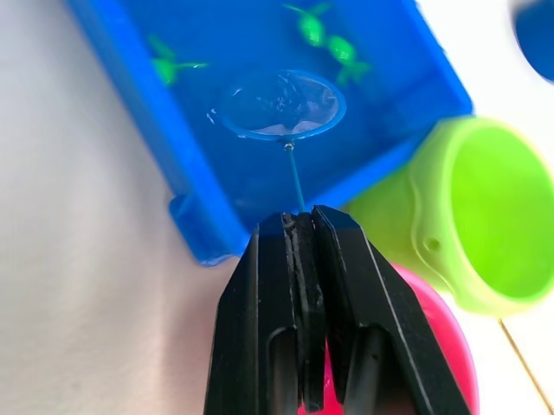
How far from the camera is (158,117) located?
15.2cm

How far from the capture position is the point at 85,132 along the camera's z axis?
0.19 m

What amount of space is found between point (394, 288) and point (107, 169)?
0.594ft

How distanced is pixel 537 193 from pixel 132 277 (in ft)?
0.84

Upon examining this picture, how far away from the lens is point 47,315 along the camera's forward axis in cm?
16.9

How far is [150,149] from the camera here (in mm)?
202

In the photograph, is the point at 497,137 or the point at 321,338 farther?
the point at 497,137

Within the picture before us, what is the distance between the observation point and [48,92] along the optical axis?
0.19 meters

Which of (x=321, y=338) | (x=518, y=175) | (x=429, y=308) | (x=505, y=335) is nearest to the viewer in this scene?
(x=321, y=338)

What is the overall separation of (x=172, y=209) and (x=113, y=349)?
0.08 m

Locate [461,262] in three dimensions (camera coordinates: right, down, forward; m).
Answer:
(0.096, 0.030, 0.175)

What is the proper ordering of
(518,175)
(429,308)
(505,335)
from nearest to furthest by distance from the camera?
(429,308) → (518,175) → (505,335)

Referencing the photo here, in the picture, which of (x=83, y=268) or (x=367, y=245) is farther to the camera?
(x=83, y=268)

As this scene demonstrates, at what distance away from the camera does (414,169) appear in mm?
195

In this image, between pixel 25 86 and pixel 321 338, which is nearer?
pixel 321 338

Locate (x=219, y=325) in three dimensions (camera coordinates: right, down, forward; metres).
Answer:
(-0.010, 0.021, 0.059)

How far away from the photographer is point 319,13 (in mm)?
255

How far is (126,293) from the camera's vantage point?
0.605 ft

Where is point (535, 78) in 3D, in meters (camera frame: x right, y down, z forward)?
(0.330, -0.162, 0.426)

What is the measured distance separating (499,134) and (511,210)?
2.13 inches

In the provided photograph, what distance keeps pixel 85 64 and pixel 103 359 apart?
0.554 feet

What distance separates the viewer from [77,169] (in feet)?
0.62

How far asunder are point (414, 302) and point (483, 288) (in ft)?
0.49
